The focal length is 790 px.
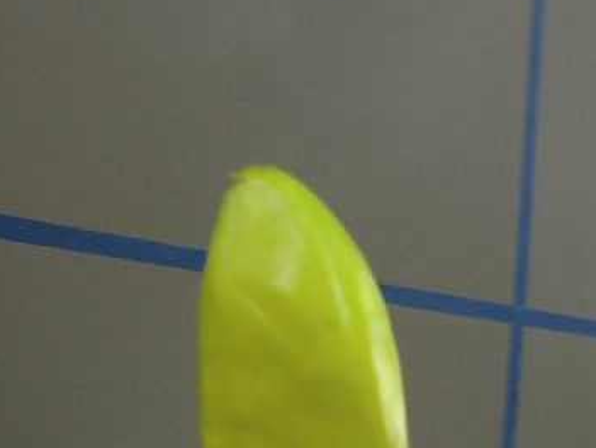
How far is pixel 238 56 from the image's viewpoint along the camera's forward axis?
1.205ft

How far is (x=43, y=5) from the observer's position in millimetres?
326

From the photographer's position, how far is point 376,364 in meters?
0.150

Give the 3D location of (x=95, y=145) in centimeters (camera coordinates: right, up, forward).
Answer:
(-8.7, 3.4, 33.6)

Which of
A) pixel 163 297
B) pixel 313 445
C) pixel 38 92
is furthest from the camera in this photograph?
pixel 163 297

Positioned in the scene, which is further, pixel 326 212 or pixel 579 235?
pixel 579 235

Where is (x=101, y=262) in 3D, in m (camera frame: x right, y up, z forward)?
(-0.085, -0.016, 0.337)

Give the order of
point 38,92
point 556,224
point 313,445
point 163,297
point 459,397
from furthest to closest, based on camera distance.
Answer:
point 556,224, point 459,397, point 163,297, point 38,92, point 313,445

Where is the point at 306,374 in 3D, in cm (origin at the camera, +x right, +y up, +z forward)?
(0.1, -2.8, 14.8)

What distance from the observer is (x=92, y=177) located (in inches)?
13.22

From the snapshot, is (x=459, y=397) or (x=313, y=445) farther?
(x=459, y=397)

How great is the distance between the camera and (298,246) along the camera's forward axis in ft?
0.502

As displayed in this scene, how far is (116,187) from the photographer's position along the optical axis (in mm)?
340

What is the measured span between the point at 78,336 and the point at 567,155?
292 mm

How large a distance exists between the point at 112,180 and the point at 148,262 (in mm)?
39

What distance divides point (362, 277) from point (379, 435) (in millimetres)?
29

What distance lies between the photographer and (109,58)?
33.9 cm

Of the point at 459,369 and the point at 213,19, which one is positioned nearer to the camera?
the point at 213,19

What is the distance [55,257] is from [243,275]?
19.7 centimetres

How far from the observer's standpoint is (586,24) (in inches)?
18.46

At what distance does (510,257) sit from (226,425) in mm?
314

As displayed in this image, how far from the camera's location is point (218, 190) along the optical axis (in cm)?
36.2

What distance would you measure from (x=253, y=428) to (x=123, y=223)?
207 mm
